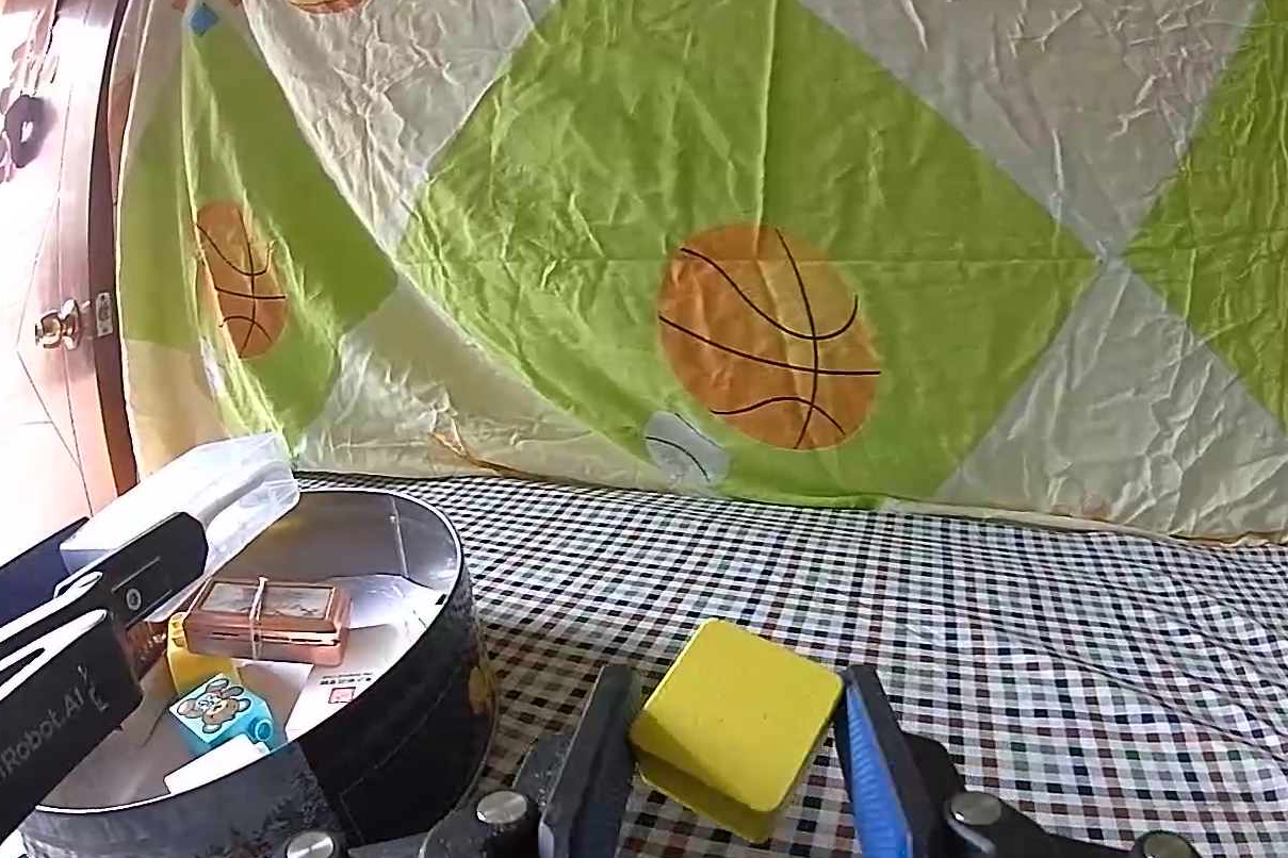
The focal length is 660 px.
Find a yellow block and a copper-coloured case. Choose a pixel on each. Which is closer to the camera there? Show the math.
Yellow block: at (738, 730), depth ≈ 10.5 cm
Copper-coloured case: at (267, 617), depth ≈ 21.4 cm
Comparison: 10.5 < 21.4
Closer to the camera: yellow block
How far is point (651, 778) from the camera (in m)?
0.104
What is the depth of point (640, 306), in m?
0.441
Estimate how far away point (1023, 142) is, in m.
0.357
